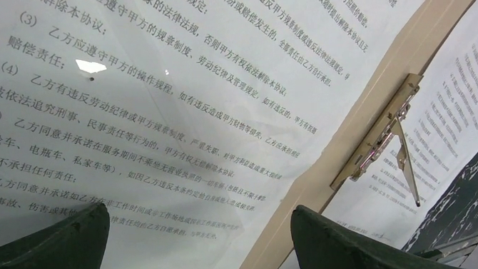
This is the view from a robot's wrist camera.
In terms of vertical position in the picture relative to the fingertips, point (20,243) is further down.
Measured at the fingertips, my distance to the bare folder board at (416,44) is 0.182 m.
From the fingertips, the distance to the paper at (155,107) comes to 0.053 m.
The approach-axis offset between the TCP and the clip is 0.094 m.
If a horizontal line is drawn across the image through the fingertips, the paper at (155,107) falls above it.
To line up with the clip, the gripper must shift right.
